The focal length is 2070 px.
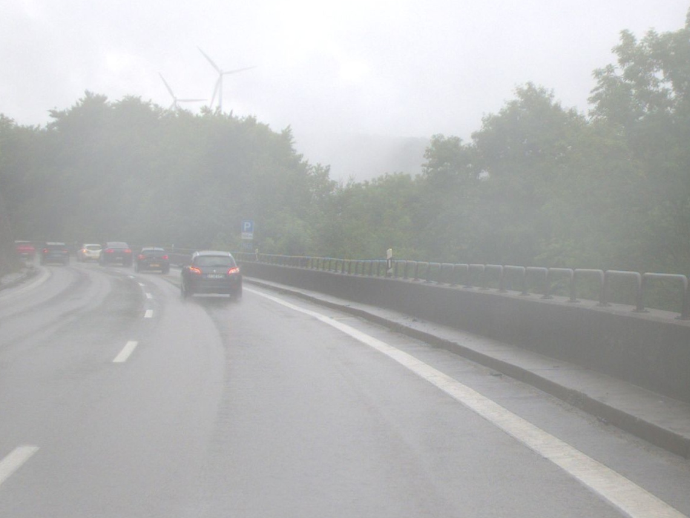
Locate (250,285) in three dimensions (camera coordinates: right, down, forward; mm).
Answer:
(-2850, 802, 62742)

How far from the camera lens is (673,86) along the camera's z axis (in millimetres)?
63525

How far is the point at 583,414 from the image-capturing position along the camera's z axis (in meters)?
19.2

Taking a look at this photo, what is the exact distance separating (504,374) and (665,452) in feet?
31.8

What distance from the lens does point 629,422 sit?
17.8 meters

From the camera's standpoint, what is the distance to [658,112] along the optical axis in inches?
2390

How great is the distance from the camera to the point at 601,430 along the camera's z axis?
18.0 m

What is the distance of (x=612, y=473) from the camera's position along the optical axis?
14.4m

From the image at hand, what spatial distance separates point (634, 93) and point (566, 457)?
45469 millimetres

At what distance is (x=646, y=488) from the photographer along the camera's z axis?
13.5 meters

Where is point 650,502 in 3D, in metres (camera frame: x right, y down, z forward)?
(1.85, 1.46, 12.49)

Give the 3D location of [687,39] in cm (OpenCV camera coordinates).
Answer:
(1048, -668, 6347)

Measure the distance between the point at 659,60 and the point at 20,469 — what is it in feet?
163

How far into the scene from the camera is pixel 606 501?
1260cm

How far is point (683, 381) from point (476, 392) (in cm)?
363

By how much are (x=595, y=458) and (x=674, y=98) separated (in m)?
47.4

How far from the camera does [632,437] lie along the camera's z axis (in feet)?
55.7
